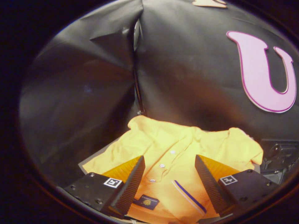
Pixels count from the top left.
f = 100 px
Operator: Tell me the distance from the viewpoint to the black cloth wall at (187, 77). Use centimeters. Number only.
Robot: 33.9
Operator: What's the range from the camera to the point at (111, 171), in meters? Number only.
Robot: 0.097
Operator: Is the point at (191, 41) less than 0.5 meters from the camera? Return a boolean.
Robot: true
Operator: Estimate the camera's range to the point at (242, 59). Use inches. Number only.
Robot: 7.2
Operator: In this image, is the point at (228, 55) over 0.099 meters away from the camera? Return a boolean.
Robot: true
